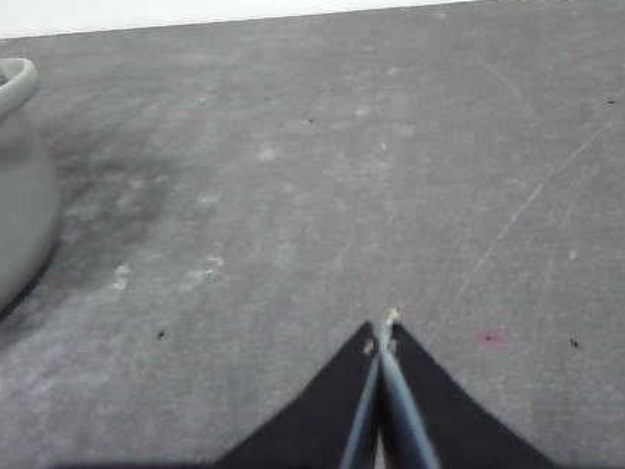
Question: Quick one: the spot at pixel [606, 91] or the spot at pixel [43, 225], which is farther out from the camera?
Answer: The spot at pixel [606, 91], by depth.

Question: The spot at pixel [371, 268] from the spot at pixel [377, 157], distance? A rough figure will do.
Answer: 122mm or so.

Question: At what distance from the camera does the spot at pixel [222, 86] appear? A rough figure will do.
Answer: 600mm or so.

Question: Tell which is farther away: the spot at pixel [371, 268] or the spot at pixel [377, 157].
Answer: Looks like the spot at pixel [377, 157].

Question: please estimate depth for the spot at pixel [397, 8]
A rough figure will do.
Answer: 728mm, roughly.

